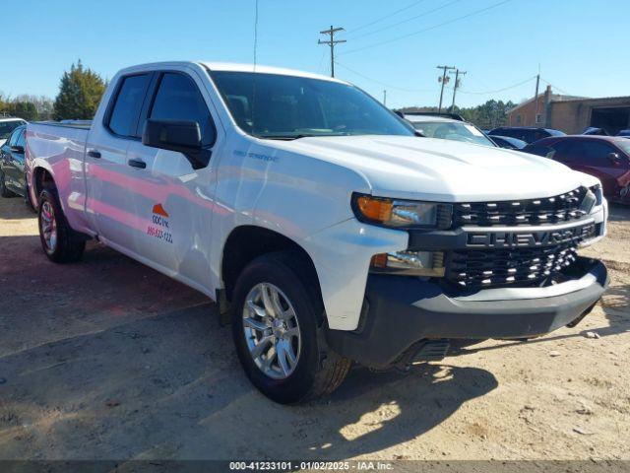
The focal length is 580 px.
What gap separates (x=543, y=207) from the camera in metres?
2.96

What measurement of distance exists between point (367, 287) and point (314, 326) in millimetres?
423

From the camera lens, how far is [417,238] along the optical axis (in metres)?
2.65

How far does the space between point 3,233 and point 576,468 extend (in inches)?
320

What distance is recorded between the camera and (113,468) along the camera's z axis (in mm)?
2766

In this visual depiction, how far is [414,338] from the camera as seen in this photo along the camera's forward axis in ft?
8.77

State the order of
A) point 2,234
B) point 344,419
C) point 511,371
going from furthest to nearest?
point 2,234 > point 511,371 > point 344,419

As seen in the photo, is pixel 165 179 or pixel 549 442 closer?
pixel 549 442

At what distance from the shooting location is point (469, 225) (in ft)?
8.95

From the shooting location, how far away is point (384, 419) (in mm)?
3246

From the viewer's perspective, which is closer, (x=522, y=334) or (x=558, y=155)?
(x=522, y=334)

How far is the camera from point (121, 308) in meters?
4.98

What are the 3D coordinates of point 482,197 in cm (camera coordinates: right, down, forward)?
(79, -18, 272)

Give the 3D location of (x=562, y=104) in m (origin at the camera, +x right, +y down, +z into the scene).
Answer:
(19.46, -10.33, 45.44)

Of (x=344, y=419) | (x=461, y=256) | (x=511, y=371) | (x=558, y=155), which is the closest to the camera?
(x=461, y=256)

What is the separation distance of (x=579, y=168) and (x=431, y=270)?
34.8 ft

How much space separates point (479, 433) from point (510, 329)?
73cm

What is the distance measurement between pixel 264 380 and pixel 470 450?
1.20 m

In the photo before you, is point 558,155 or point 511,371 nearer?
point 511,371

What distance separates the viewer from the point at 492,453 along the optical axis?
2945mm

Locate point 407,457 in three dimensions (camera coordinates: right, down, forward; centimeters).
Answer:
(46, 111, 289)

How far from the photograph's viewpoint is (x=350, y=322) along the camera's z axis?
276cm

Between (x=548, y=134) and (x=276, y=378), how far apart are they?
21.2 meters
